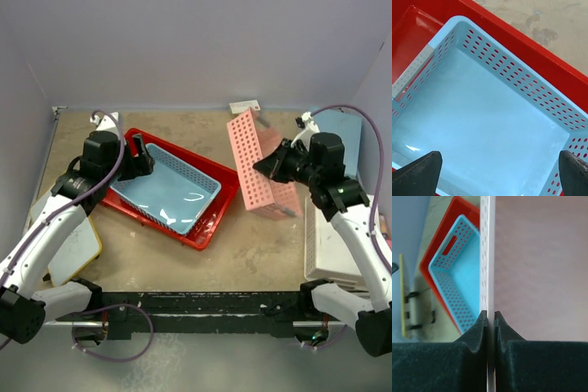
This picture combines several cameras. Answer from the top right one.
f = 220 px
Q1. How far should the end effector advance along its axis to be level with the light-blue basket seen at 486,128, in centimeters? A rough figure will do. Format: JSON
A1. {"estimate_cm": 17}

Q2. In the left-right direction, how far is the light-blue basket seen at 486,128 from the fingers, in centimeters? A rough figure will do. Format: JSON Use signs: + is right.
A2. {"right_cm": -3}

